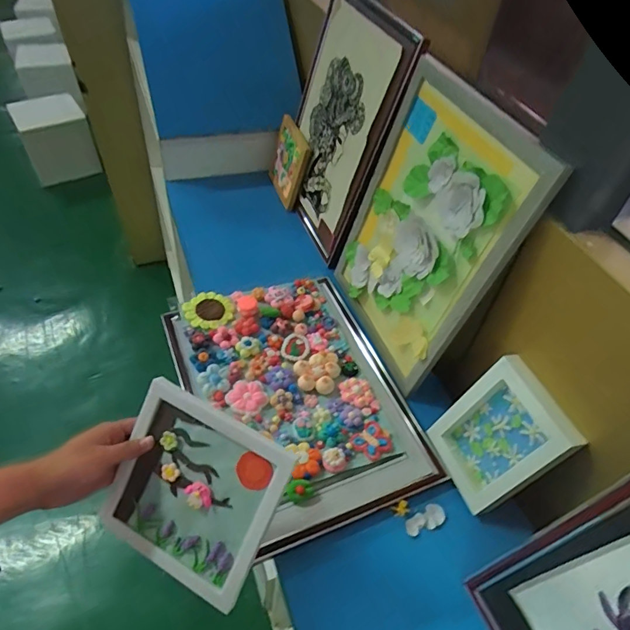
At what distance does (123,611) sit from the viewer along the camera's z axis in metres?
1.24

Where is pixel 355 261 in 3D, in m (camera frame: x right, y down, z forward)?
(0.073, -0.097, 0.843)

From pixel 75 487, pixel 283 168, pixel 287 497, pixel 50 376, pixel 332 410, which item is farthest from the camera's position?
pixel 50 376

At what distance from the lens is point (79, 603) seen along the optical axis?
1229 millimetres

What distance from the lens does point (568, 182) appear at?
48.9 centimetres

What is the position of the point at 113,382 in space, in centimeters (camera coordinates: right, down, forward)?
(-71.5, 24.0, 164.8)

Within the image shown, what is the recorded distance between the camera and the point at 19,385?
63.36 inches

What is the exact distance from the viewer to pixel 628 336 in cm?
58.3

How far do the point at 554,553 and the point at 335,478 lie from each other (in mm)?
275

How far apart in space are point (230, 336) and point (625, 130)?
0.58 metres

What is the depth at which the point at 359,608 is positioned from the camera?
1.864 ft

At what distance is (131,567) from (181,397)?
1.05 m

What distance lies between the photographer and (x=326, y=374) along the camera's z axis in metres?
0.73

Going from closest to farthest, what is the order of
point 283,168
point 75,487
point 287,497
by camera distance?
point 75,487
point 287,497
point 283,168

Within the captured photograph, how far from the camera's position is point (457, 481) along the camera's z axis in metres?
0.65

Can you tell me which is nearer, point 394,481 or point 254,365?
point 394,481

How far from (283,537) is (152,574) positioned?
91.2cm

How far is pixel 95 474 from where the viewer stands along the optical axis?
0.46 m

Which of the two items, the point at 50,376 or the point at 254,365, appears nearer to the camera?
the point at 254,365

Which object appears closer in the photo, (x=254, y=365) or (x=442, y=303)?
(x=442, y=303)

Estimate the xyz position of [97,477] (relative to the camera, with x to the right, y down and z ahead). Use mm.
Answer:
(-218, 163, 466)

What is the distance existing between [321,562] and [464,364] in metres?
0.34

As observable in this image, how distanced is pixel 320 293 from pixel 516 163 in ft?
1.40
